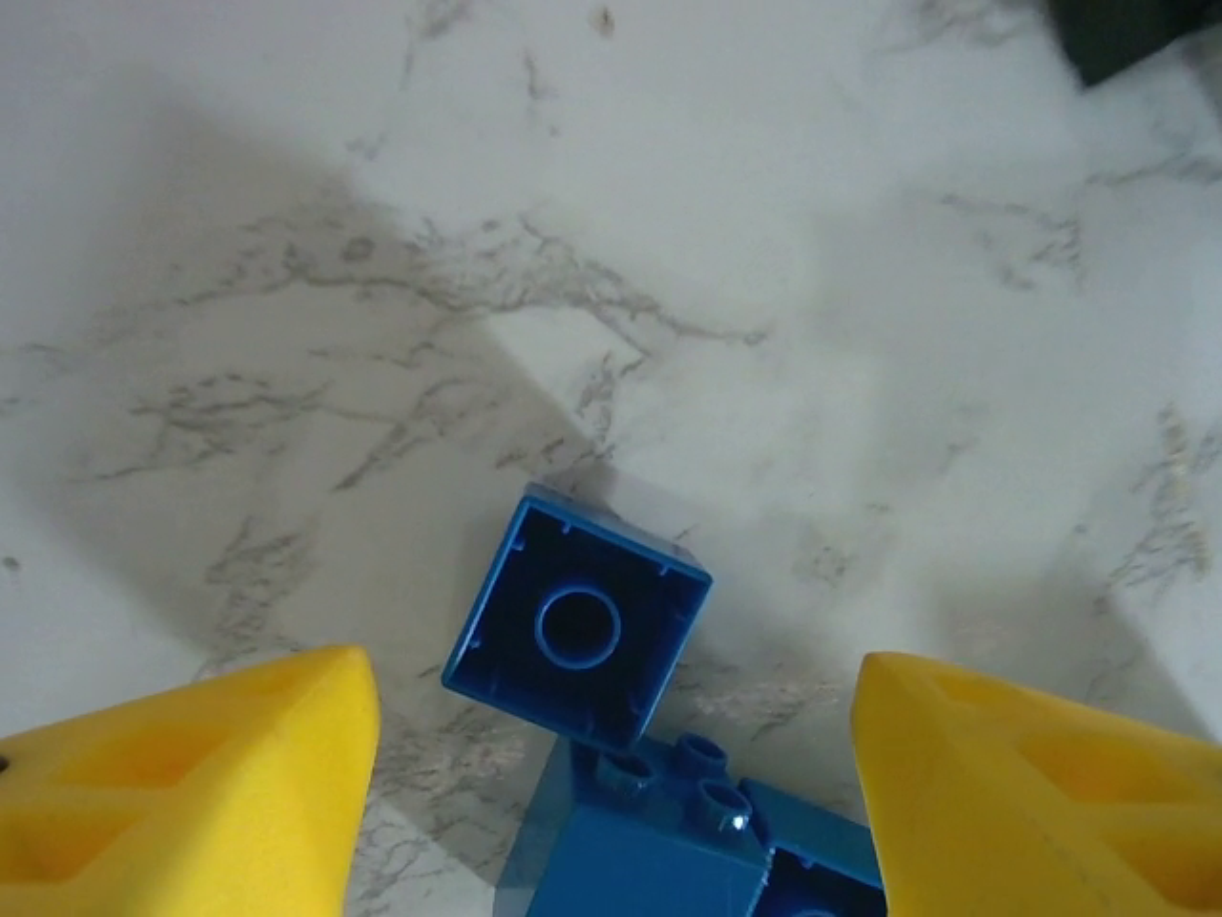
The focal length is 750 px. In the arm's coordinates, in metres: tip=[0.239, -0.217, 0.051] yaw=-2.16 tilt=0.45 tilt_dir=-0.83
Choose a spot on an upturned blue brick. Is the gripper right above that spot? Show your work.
Upturned blue brick: at (579, 616)
Where the gripper would land: (601, 637)
Offset right in the picture ≈ -0.002 m
Offset up in the picture ≈ 0.002 m
Picture right, in the arm's axes = (cos(yaw), sin(yaw)) = (cos(-2.16), sin(-2.16)) = (-0.556, -0.831)
Picture up, in the arm's axes = (-sin(yaw), cos(yaw)) = (0.831, -0.556)
Move = offset right × picture right + offset up × picture up = -0.002 × (-0.556, -0.831) + 0.002 × (0.831, -0.556) = (0.003, 0.001) m
Target = tip + move = (0.239, -0.217) + (0.003, 0.001) = (0.242, -0.216) m
Length of the move = √(0.003² + 0.001²) = 0.003 m
Lined up (within 0.02 m)? 0.003 < 0.02, so yes
